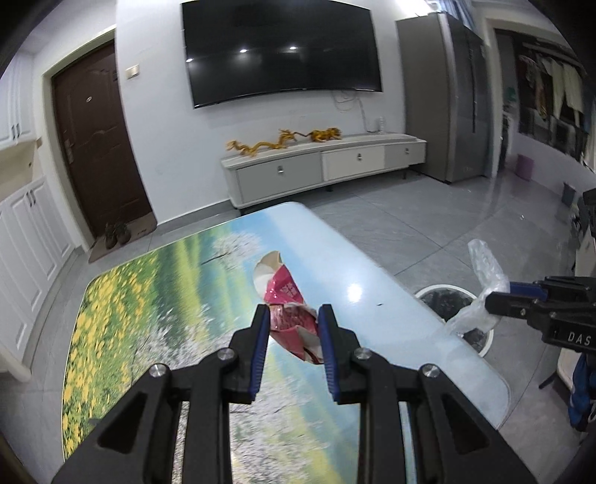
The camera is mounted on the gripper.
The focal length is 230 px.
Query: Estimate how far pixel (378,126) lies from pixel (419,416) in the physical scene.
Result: Around 2279mm
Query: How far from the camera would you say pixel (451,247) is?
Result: Around 1050mm
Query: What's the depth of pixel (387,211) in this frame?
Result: Around 1430mm
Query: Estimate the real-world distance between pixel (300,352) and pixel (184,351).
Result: Around 204mm
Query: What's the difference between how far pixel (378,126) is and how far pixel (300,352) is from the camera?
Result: Around 1693mm
